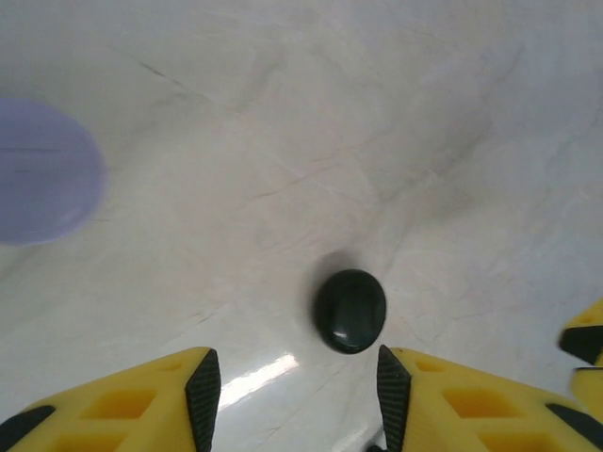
- the pale lilac round case at [42, 174] depth (from camera): 12.9 cm
- distance the black case at [350, 310] to the pale lilac round case at [42, 174]: 15.8 cm
- camera range to the black case at [350, 310]: 20.8 cm
- real distance the surface at [26, 347] to the surface at [521, 370]: 41.9 cm
- the surface at [42, 115] camera depth: 13.5 cm
- the surface at [311, 80] depth: 20.8 cm
- closer to viewer the surface at [457, 247] vs the surface at [301, 151]: The surface at [301, 151]
- the surface at [584, 330] to the surface at [311, 80] straight line: 19.8 cm
